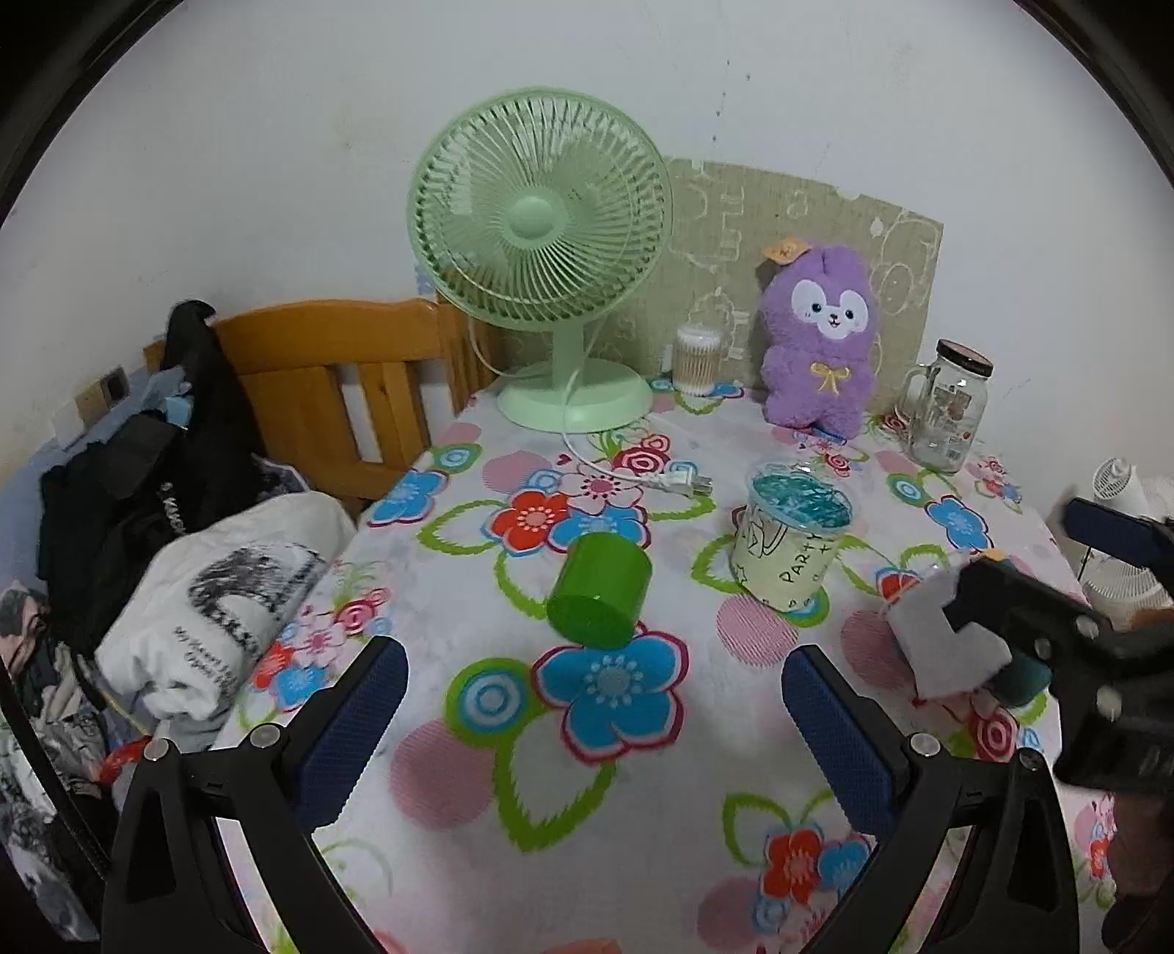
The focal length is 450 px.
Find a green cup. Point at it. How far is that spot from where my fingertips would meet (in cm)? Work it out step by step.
Where the fingertips would meet: pixel (590, 630), depth ≈ 13.1 cm
Green cup: pixel (600, 596), depth ≈ 22.6 cm
Ahead = object depth - fingertip depth = 22.6 - 13.1 = 9.5 cm
Right of the fingertips ≈ 0.5 cm
Down from the fingertips ≈ 0.8 cm
Straight-line distance = sqrt(ahead^2 + right^2 + down^2) = sqrt(9.5^2 + 0.5^2 + 0.8^2) = 9.5 cm
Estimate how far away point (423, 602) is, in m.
0.279
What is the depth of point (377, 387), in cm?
62.1
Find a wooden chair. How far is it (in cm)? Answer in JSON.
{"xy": [321, 337], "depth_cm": 57.1}
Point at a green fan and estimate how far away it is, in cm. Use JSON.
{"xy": [544, 243], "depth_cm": 29.9}
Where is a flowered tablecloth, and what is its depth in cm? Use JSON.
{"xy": [470, 778], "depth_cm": 18.9}
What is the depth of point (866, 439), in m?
0.458
